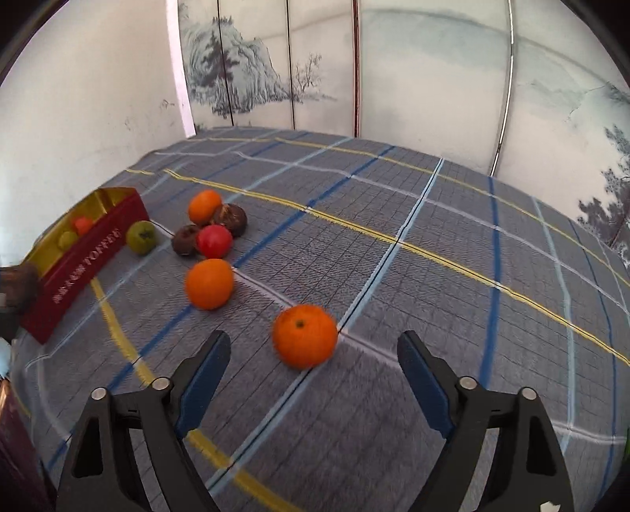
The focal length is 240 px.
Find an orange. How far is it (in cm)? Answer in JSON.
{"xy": [305, 333], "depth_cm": 12.4}
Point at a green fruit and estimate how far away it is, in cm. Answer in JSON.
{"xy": [141, 235], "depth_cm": 20.3}
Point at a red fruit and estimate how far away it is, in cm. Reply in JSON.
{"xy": [213, 239], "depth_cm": 19.3}
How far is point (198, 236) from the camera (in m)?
0.20
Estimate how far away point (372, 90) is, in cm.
62.5
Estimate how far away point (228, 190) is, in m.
0.30
